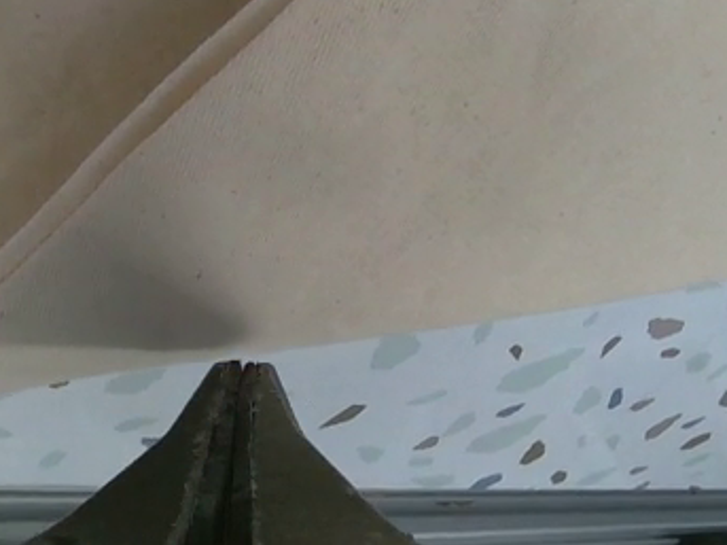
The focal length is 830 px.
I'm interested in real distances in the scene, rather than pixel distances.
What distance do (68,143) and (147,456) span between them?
0.094 meters

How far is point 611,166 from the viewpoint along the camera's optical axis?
15.5 cm

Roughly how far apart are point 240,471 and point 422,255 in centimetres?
7.1

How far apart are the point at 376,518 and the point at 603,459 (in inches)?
13.62

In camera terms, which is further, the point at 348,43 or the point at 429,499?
the point at 429,499

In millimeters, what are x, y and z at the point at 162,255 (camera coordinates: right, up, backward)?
(-33, 3, -132)

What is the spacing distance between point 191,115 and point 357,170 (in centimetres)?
3.0

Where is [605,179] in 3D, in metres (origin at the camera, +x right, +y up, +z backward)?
(0.045, 0.018, -0.158)

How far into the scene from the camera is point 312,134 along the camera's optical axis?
0.125 metres

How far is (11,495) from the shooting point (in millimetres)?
269

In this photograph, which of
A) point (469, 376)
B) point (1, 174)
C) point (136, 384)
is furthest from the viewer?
point (469, 376)

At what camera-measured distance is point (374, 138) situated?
0.426 feet

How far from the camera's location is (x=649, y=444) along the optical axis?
0.408 meters

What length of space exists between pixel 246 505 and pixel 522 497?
0.345 m

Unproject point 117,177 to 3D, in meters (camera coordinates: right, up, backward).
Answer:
(-0.036, 0.014, -0.119)

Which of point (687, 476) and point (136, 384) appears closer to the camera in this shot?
point (136, 384)

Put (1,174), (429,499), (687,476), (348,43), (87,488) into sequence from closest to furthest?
(348,43)
(1,174)
(87,488)
(429,499)
(687,476)

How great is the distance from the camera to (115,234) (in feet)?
0.413

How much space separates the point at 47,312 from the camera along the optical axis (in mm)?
133

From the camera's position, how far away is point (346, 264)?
0.149m

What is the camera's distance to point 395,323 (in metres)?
0.168

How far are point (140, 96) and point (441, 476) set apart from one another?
9.60 inches
